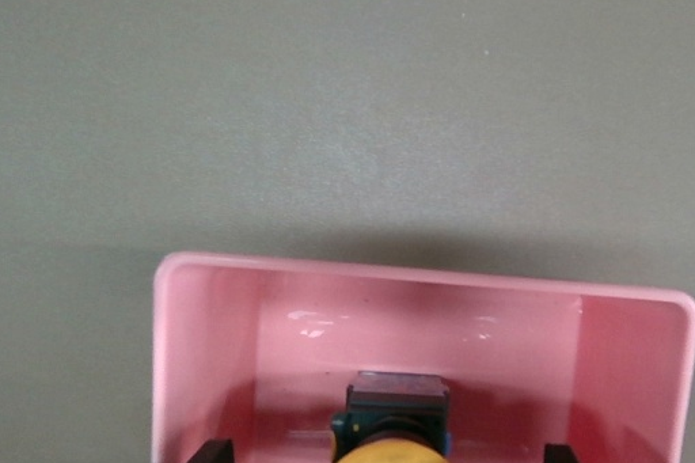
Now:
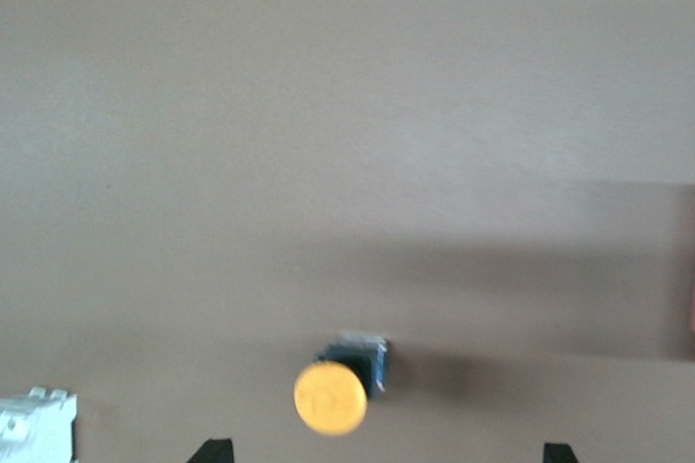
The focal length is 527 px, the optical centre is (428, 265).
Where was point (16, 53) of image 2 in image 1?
out of view
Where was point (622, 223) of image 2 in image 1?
[131, 320]
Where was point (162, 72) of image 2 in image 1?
out of view
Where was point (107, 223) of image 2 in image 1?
out of view
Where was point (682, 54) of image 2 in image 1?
[214, 56]
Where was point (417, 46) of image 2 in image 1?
out of view
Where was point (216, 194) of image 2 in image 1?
out of view
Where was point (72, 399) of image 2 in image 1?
out of view
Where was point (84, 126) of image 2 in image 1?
out of view
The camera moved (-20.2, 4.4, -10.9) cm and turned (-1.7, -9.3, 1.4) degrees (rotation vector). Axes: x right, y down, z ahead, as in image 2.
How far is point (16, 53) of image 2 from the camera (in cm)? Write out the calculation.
Same point in image 1: out of view, so can't triangulate
Depth ≈ 35.4 cm
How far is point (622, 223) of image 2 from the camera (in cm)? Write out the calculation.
Same point in image 1: (131, 320)
Lens distortion: small
With the camera's turn undone = (131, 320) rotated by (1.7, 9.3, -1.4) degrees = (237, 307)
Shift in x = 237 - 622 = -385 px
Pixels from centre = 237 - 428 = -191 px
Depth = (focal length × move right - pixels from centre × move ahead) / shift = (527 × (-20.2) - (-191) × (-10.9)) / (-385) = (-10645.4 - 2081.9) / (-385) = -12727.3 / (-385) = 33.1 cm
